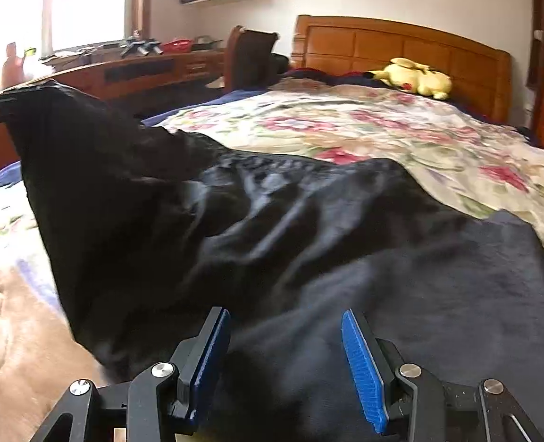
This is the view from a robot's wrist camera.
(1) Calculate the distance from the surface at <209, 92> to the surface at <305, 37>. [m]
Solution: 0.734 m
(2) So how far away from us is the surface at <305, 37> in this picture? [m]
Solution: 1.672 m
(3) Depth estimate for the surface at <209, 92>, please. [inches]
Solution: 67.7 in
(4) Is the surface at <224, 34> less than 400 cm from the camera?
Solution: yes
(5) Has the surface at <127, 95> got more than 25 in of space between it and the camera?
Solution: yes
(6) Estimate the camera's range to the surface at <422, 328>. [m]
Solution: 0.158 m
